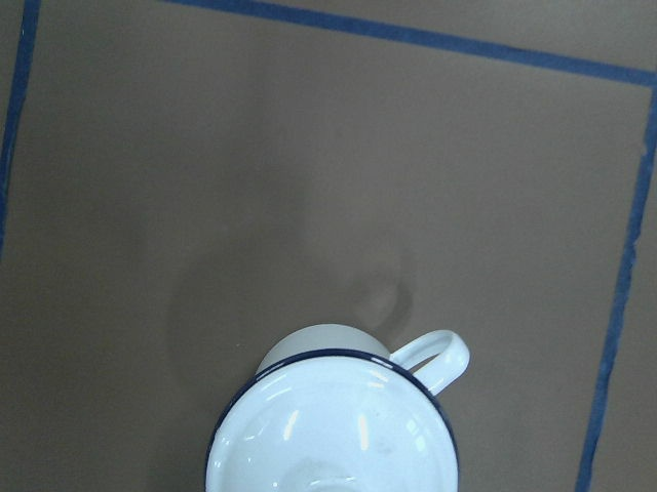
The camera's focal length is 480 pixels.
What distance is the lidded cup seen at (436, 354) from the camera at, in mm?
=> 258 millimeters or so.
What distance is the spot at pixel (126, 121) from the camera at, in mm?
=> 298 millimeters or so.
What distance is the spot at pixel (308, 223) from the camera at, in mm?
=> 302 millimeters or so.
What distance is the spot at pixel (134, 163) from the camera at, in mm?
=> 298 millimeters or so.
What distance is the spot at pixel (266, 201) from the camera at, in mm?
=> 301 millimeters or so.
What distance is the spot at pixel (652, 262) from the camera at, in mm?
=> 306 millimeters or so.
